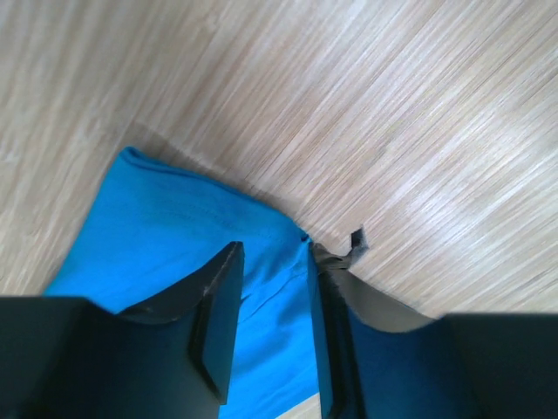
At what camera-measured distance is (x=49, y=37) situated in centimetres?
11.6

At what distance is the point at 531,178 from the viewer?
177mm

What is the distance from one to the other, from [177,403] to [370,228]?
138 millimetres

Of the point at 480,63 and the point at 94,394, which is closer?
the point at 94,394

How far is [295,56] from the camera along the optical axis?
0.419ft

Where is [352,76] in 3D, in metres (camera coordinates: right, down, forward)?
(0.029, -0.053, 0.135)

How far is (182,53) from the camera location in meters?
0.123

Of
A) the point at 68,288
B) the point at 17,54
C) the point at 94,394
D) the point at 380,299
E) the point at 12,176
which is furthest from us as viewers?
the point at 68,288

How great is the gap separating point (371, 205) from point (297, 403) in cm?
20.3

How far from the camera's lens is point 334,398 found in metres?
0.083

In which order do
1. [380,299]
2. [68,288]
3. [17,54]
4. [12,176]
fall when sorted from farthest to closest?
[68,288] > [12,176] > [17,54] > [380,299]

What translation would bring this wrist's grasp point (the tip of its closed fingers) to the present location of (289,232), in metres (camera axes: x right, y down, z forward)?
(0.007, -0.006, 0.027)

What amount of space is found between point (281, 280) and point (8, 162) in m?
0.139

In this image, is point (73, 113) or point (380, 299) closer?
point (380, 299)

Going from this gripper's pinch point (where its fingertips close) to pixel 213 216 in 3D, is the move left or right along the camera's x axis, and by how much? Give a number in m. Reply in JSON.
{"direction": "left", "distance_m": 0.029}

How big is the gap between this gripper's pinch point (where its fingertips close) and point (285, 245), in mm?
32

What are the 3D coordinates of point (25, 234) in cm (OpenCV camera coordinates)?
(-12.2, 1.2, 16.2)

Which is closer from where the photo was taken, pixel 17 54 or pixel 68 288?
pixel 17 54

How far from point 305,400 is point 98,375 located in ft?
0.947

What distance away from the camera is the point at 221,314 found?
9.9 centimetres

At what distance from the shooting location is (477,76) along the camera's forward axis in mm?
140

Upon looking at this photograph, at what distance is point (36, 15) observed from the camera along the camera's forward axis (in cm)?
11.2

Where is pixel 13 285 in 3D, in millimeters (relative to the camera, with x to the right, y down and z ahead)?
(-143, 40, 180)

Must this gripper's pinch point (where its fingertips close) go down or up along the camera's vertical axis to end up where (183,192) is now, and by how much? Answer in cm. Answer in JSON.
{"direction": "up", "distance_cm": 2.6}

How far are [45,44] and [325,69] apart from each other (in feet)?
0.329

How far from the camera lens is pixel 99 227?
163mm

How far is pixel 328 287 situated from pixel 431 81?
3.87 inches
